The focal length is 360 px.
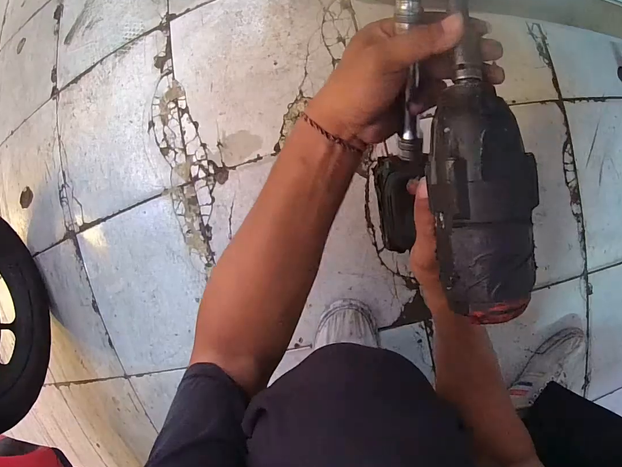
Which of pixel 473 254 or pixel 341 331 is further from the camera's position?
pixel 341 331

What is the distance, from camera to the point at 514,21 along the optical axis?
42.6cm

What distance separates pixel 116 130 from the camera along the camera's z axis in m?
0.55

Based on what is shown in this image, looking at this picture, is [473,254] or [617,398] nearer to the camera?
[473,254]

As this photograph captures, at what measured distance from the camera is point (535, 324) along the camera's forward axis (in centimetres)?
49.3

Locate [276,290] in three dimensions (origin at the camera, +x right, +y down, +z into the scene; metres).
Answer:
(-0.029, 0.046, 0.286)

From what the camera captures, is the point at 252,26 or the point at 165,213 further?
the point at 165,213

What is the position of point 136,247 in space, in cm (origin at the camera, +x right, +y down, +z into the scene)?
(-31.2, 1.9, 57.4)

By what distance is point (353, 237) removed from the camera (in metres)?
0.52

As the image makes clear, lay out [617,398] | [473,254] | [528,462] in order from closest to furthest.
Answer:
[473,254] → [528,462] → [617,398]

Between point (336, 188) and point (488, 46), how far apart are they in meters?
0.16

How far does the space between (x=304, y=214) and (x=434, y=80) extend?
0.483ft

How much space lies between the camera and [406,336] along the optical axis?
1.745 ft

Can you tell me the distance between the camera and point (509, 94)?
44.6cm

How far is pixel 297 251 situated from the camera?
0.943 feet

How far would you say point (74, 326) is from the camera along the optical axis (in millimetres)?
624

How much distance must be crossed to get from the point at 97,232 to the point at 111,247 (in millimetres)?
47

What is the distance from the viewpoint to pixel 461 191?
19.3 centimetres

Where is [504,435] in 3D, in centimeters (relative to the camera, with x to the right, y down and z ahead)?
(17.7, 19.3, 25.8)

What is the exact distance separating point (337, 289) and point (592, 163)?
18.74 inches

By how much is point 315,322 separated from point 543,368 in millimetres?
392

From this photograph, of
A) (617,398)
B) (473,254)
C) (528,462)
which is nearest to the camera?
(473,254)

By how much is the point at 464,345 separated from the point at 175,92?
1.803 feet
